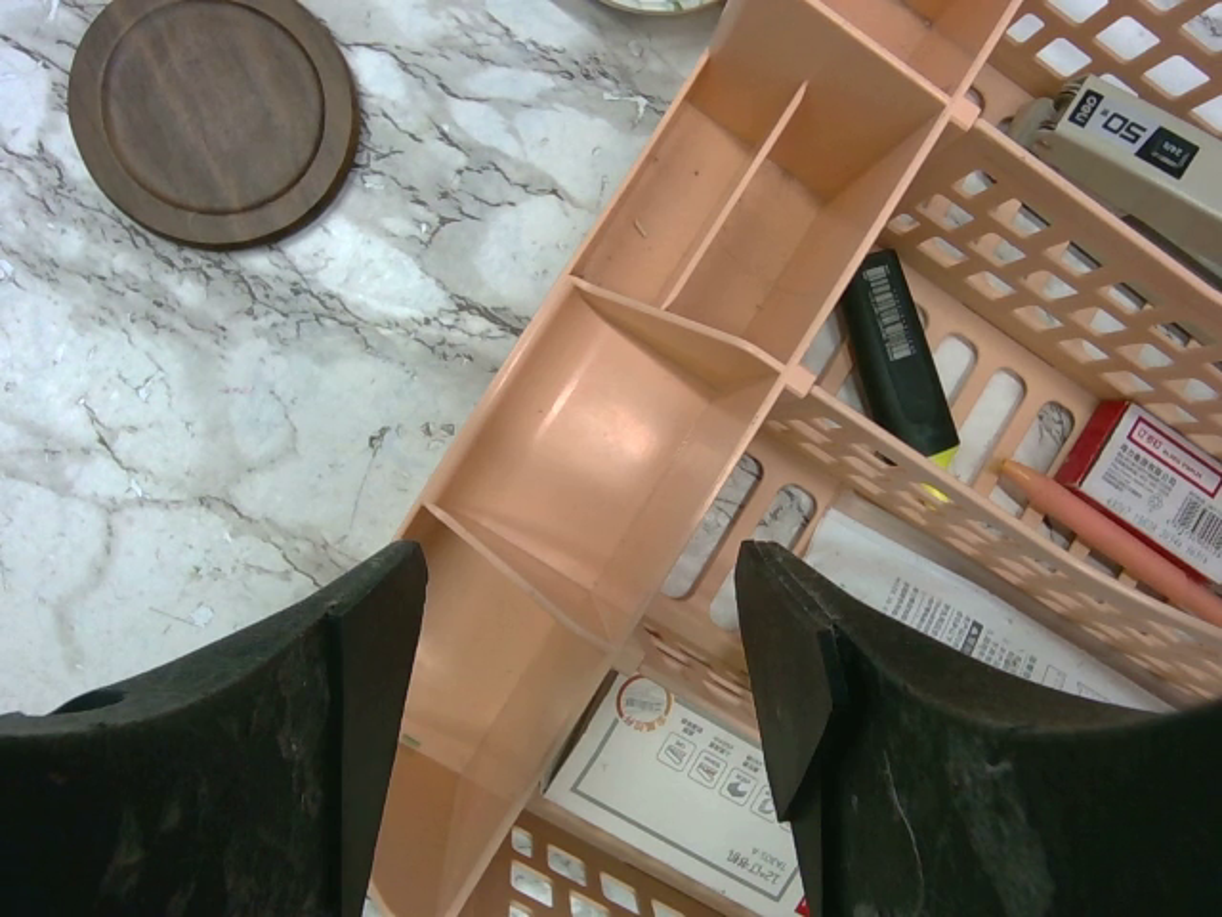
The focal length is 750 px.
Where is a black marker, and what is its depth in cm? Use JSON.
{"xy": [898, 352], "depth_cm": 26.0}
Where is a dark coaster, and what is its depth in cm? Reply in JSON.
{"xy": [212, 115], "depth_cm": 24.3}
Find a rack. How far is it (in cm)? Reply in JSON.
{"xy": [650, 423], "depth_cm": 24.2}
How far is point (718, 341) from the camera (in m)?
0.189
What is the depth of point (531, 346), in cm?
22.4
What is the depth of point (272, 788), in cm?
8.0
